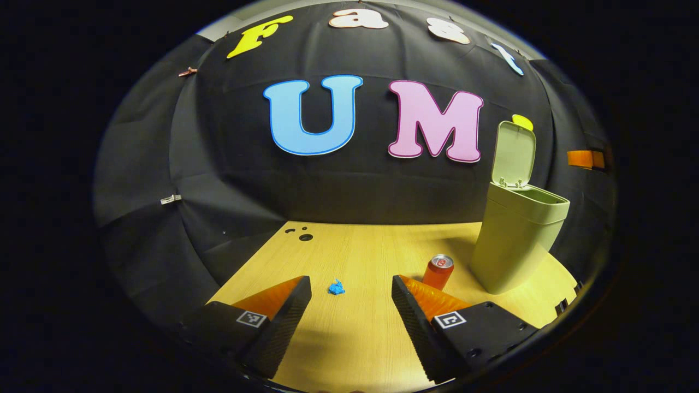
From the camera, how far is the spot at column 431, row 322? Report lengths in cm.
About 7 centimeters.
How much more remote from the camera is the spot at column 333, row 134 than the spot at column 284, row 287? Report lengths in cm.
40 centimeters farther.
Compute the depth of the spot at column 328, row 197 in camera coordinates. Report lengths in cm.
Looks like 65 centimeters.
